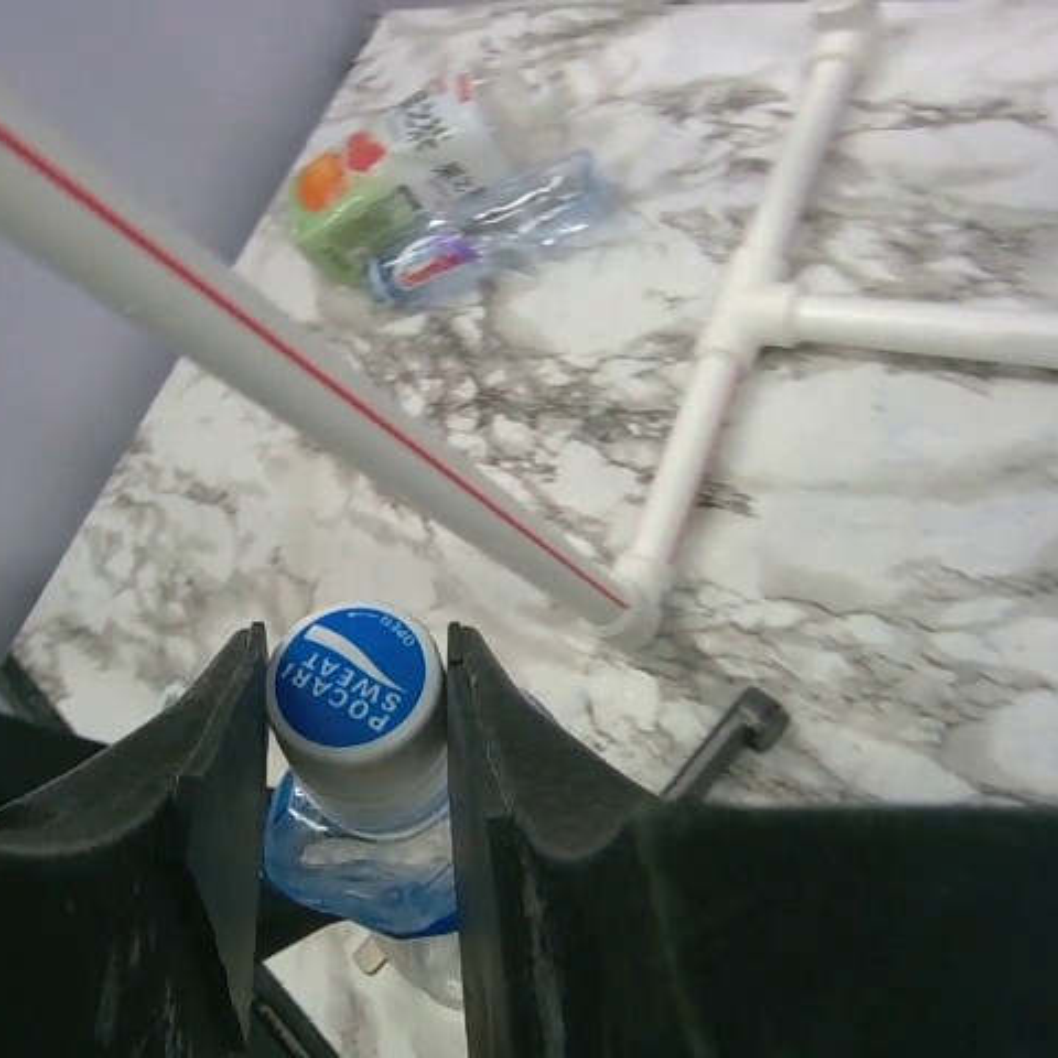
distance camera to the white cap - 13 centimetres
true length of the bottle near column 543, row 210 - 18 centimetres
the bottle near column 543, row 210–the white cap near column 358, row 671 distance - 52 centimetres
